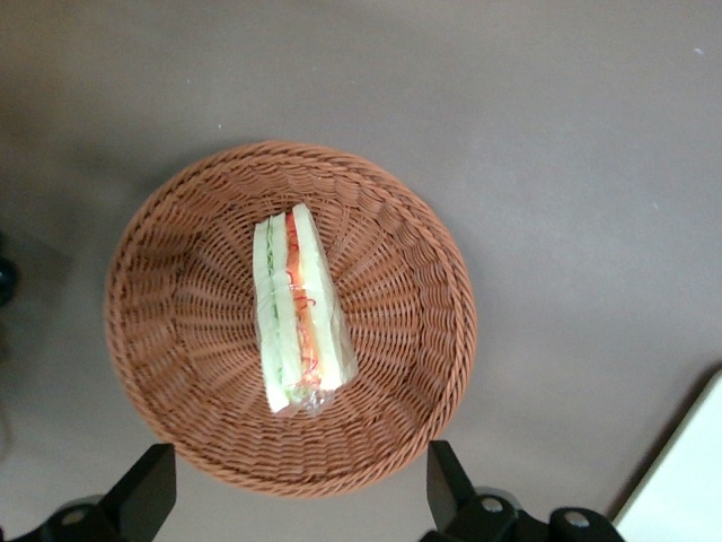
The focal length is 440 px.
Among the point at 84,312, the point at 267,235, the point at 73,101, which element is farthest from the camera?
the point at 84,312

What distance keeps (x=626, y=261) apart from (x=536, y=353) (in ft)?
0.36

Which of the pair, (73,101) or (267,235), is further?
(73,101)

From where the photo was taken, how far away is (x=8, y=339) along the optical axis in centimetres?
40.7

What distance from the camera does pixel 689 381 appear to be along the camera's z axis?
397mm

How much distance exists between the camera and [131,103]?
35.7 cm

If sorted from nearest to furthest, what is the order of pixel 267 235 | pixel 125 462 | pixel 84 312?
pixel 267 235 < pixel 84 312 < pixel 125 462

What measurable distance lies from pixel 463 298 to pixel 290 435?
0.674 feet

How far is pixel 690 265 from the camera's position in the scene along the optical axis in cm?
37.4

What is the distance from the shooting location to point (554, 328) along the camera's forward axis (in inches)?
15.33

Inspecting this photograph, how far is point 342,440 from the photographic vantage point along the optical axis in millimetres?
391

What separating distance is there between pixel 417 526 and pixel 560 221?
1.068 feet

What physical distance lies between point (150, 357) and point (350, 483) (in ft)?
0.66

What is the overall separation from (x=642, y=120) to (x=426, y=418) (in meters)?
0.30

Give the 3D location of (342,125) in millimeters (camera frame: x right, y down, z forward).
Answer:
(-18, -123, 357)

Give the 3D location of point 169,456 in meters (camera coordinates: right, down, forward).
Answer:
(-0.060, 0.056, 0.135)

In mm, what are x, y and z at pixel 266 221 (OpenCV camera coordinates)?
(-76, -43, 340)

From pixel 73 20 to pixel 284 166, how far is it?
0.21m

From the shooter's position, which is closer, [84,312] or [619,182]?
[619,182]

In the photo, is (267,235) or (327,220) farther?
(327,220)

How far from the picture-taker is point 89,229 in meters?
0.38

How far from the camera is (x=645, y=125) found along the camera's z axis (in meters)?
0.35

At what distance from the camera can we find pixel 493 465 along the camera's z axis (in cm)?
42.1
